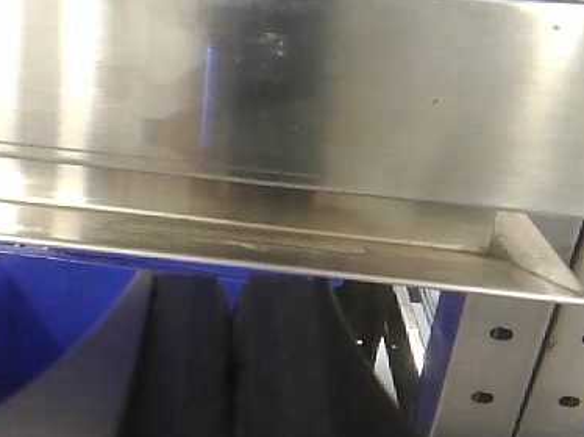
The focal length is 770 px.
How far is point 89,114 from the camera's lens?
0.242 meters

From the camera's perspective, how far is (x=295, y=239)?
10.98 inches

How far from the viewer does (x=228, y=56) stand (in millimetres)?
235

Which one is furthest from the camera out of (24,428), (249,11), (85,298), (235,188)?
(85,298)

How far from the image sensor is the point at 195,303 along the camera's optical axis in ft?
0.375

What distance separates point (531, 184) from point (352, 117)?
0.062 metres

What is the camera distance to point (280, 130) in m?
0.247

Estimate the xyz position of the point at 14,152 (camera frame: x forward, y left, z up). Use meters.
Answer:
(0.247, 0.092, 0.022)

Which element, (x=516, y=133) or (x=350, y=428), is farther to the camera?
(x=516, y=133)

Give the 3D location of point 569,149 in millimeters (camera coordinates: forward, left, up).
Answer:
(253, -87, 22)

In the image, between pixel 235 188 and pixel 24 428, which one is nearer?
pixel 24 428

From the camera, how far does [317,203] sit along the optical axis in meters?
0.275

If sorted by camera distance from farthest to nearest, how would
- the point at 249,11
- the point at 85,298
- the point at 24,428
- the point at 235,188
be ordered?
the point at 85,298, the point at 235,188, the point at 249,11, the point at 24,428

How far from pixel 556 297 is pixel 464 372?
8.21 inches

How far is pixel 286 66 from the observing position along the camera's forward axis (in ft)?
0.779

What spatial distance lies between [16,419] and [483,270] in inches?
8.77

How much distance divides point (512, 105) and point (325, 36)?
63 mm

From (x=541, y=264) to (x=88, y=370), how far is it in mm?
227

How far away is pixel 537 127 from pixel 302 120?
73 mm

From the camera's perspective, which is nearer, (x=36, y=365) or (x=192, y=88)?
(x=192, y=88)

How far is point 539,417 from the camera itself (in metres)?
0.499

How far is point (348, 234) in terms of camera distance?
0.283m

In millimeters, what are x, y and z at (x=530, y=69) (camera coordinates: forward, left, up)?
(243, -72, 46)
